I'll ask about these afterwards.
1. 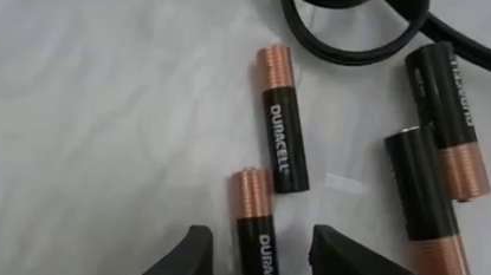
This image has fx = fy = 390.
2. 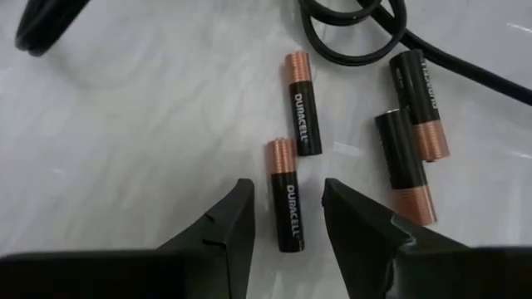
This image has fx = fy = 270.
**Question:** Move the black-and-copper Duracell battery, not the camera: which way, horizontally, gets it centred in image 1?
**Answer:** left

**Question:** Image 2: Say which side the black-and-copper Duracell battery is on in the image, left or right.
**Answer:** right

